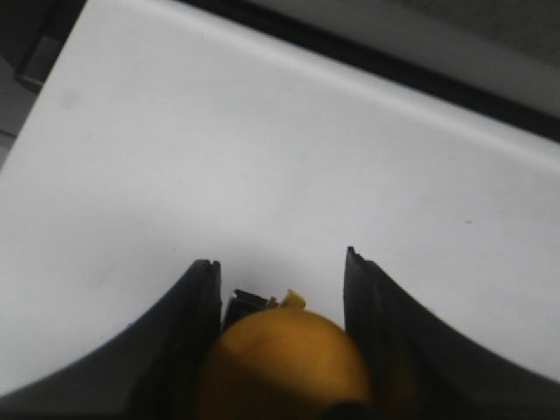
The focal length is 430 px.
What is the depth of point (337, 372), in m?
0.09
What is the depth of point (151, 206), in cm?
21.8
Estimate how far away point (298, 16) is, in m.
0.24
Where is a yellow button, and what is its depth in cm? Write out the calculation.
Position in the image: (284, 362)
Endpoints: (203, 364), (365, 364)
Span in the image = 365 − 203 = 162 px
Physical span ≈ 3.7 cm
Depth = focal length × physical span / span in the image = 430 × 3.7 / 162 = 9.8 cm
